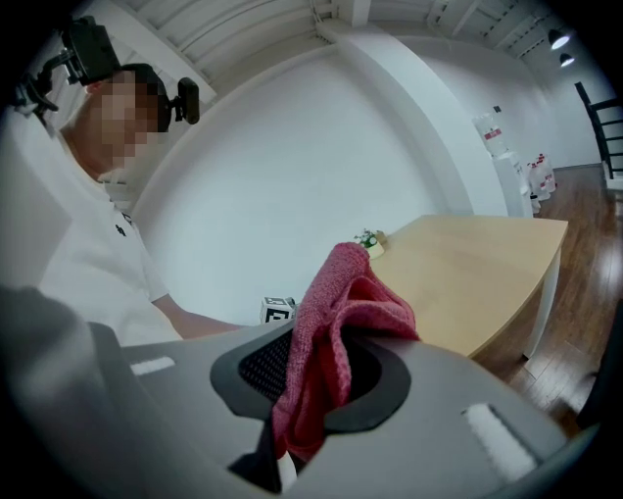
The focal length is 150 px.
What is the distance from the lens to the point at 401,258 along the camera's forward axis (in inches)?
26.00

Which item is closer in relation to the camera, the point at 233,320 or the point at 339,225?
the point at 339,225

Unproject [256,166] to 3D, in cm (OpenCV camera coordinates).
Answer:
(-44.8, -67.3, 106.2)

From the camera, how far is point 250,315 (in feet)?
4.455

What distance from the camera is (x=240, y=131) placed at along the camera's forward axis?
3.307 feet

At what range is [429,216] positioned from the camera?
2.928 ft

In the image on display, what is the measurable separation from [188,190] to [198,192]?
0.506ft

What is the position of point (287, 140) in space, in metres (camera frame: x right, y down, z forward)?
(-0.189, -0.851, 0.995)

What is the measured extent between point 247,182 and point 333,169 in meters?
0.697

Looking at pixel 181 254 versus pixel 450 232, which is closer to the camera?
pixel 450 232

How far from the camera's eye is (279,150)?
1018mm

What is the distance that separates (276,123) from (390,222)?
1.208m

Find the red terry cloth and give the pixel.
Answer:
(336,322)

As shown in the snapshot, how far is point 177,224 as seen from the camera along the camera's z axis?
1269 millimetres

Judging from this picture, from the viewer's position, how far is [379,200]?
101.5 centimetres

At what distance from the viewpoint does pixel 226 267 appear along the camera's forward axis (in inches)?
50.21

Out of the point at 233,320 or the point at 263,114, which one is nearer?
the point at 263,114

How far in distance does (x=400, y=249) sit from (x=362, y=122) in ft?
3.297
